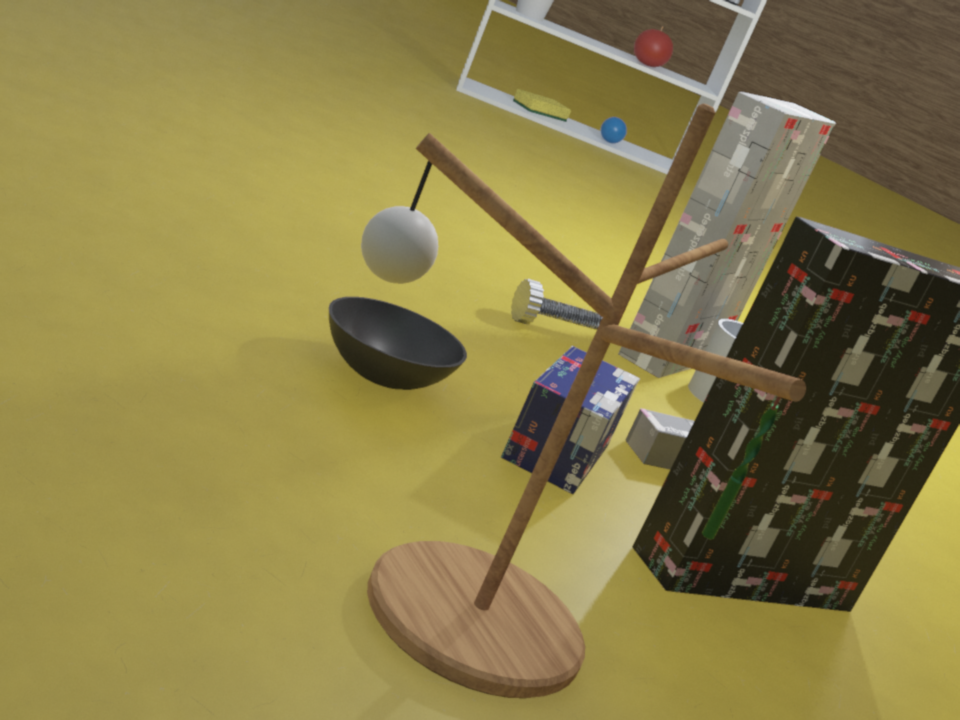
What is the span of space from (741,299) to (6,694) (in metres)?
1.06

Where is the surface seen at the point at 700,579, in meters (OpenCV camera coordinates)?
(0.163, 0.162, 0.913)

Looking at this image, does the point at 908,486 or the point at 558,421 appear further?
the point at 908,486

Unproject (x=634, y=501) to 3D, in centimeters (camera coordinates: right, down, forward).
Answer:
(12.9, 11.8, 103.2)

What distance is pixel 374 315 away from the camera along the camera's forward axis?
1.11 meters

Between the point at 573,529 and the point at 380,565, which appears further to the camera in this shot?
the point at 573,529

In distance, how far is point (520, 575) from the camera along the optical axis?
0.82m

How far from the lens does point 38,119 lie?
135.6 cm

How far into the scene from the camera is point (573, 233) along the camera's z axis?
1.83 meters

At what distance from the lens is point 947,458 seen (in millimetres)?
1504

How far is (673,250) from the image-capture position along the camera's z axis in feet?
4.37

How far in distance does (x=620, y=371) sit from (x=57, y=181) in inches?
22.69

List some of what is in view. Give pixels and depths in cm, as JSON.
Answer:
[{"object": "ball", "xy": [399, 245], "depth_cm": 66.5}, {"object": "box", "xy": [825, 443], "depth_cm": 89.2}]

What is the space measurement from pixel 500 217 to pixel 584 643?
28.0 centimetres

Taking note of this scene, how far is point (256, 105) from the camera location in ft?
5.92

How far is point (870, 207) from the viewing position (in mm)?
3536

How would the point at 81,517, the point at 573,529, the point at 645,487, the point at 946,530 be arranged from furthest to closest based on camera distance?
the point at 946,530, the point at 645,487, the point at 573,529, the point at 81,517

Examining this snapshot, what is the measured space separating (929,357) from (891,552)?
0.32 metres
